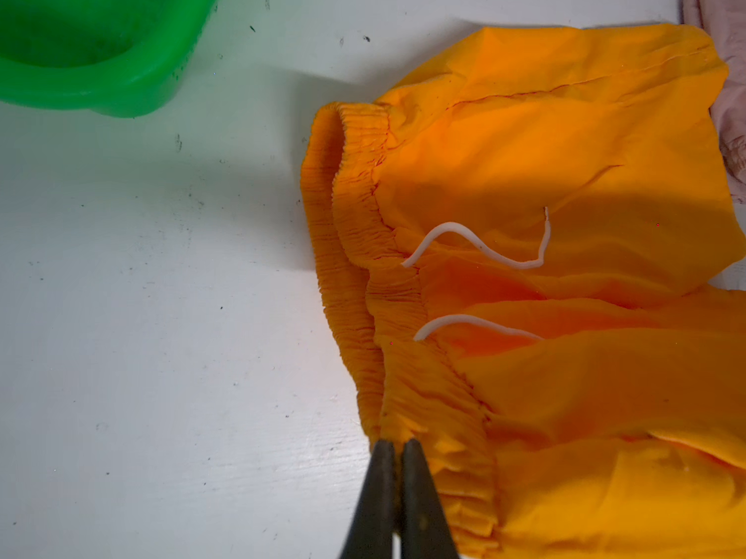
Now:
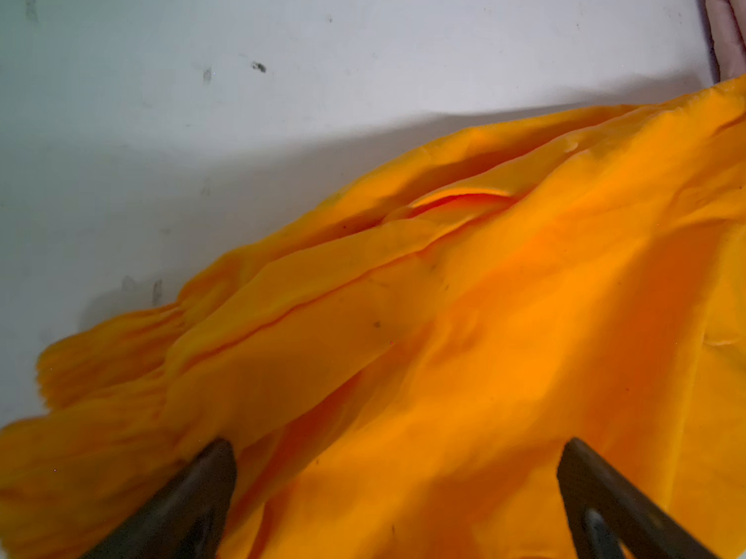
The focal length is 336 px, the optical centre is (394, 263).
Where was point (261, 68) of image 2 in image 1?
[368, 39]
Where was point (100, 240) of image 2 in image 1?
[293, 117]
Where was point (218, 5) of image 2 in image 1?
[348, 3]
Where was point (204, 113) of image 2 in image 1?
[339, 61]
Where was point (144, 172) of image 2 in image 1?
[312, 88]
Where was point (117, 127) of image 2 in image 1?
[301, 64]
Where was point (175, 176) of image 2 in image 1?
[325, 92]
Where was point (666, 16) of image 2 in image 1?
[647, 16]
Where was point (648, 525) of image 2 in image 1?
on the gripper
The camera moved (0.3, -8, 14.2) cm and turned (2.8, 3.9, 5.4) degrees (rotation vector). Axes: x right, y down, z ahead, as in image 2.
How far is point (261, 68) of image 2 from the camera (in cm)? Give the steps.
In image 1: (368, 39)
Lens distortion: small, but non-square pixels can throw off triangulation
Depth by eye ≈ 16.2 cm
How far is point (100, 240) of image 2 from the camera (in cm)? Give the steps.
In image 1: (293, 117)
Lens distortion: small, but non-square pixels can throw off triangulation
Depth by eye ≈ 12.9 cm
